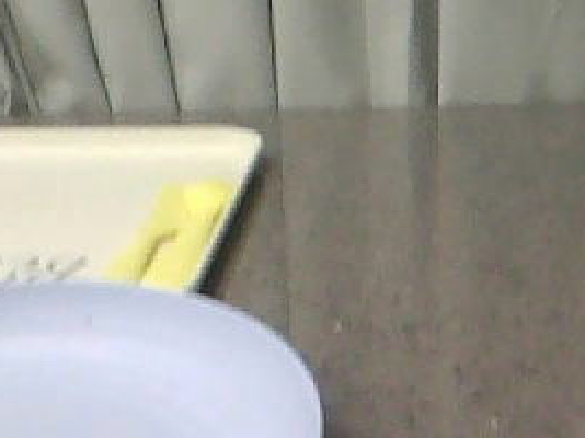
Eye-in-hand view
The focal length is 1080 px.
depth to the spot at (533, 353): 40.2 centimeters
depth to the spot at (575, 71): 75.1 centimeters
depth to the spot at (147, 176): 62.6 centimeters
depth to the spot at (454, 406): 36.9 centimeters
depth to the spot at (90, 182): 61.8 centimeters
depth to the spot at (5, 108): 79.0 centimeters
